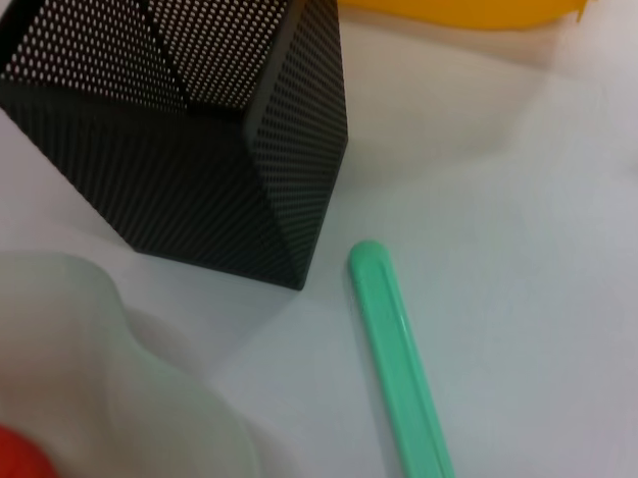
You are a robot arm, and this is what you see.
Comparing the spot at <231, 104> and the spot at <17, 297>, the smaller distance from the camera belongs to the spot at <17, 297>.
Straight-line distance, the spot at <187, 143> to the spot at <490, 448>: 0.140 m.
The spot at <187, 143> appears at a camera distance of 0.146 m.
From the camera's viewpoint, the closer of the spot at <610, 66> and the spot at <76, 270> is the spot at <76, 270>.
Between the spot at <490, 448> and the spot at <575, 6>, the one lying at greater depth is the spot at <575, 6>.
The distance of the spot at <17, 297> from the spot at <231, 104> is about 0.114 m.
